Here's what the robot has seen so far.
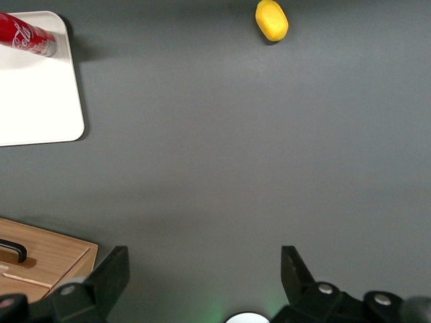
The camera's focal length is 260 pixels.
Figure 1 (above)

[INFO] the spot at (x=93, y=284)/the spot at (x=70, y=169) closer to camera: The spot at (x=93, y=284)
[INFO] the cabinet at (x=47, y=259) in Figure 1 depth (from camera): 546 mm
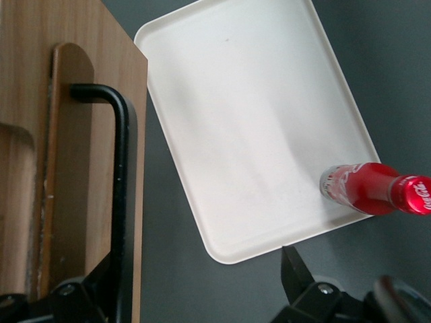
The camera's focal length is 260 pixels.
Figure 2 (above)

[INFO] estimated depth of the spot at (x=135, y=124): 132 mm
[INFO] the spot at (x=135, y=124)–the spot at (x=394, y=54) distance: 395 mm
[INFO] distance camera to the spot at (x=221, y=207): 383 mm
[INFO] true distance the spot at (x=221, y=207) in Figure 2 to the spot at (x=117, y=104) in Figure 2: 279 mm
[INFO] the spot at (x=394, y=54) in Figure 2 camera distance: 363 mm
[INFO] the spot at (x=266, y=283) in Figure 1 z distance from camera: 689 mm
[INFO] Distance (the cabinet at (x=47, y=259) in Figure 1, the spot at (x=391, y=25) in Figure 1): 897 mm
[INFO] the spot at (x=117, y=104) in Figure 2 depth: 126 mm
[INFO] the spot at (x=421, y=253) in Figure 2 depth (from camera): 351 mm
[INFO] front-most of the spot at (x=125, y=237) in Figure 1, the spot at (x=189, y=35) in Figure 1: The spot at (x=189, y=35) in Figure 1
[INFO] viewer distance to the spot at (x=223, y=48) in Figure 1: 561 mm
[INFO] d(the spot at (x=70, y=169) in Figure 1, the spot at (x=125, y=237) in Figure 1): 211 mm
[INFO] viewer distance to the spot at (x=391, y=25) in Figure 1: 562 mm
